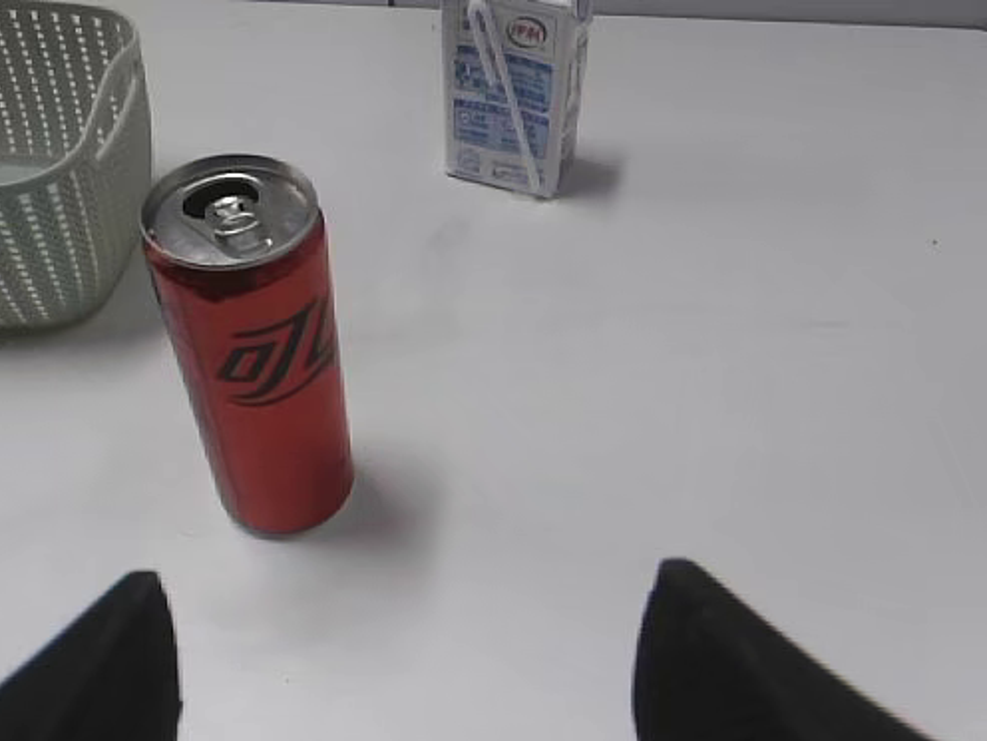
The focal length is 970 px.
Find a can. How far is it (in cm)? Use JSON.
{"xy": [231, 224], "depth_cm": 28.8}
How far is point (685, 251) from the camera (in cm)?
48.1
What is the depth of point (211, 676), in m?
0.35
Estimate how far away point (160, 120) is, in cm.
57.5
